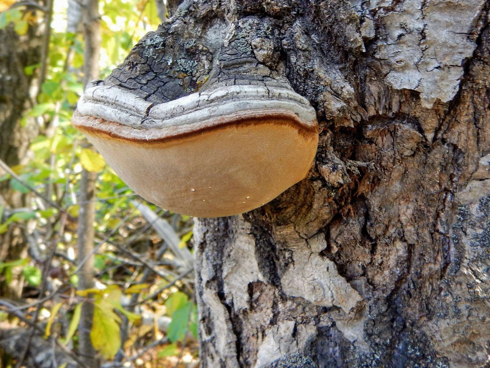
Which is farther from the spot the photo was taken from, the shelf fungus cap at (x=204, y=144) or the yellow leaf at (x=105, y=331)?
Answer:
The yellow leaf.
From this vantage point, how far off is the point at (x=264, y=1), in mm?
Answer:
269 millimeters.
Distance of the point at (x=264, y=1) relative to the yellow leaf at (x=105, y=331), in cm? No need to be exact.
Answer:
45 centimeters.
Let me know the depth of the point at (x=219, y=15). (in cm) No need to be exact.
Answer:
29 centimeters.
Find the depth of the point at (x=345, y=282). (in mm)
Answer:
280 millimeters.
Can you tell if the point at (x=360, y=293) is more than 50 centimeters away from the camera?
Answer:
No.
